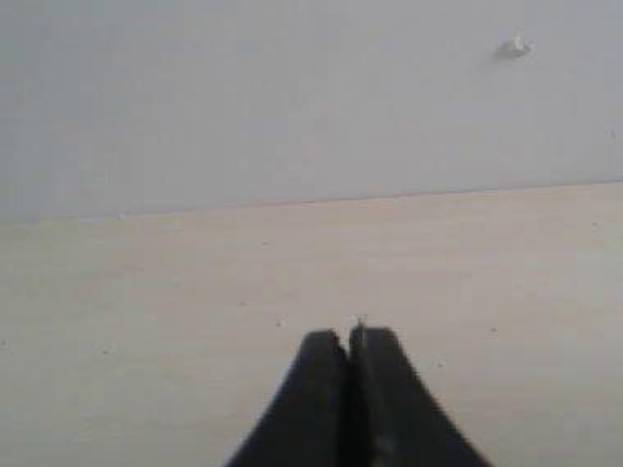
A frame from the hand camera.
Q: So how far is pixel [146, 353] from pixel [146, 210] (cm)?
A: Approximately 21.7 centimetres
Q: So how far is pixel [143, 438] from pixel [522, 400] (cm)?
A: Approximately 21.1 centimetres
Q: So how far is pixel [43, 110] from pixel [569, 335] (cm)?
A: Approximately 45.1 centimetres
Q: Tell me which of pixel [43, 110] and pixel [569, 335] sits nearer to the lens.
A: Pixel [569, 335]
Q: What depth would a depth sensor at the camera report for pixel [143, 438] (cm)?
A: Approximately 46.0 centimetres
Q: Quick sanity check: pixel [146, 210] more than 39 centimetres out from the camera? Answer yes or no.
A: Yes
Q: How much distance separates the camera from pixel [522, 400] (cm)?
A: Approximately 45.5 centimetres
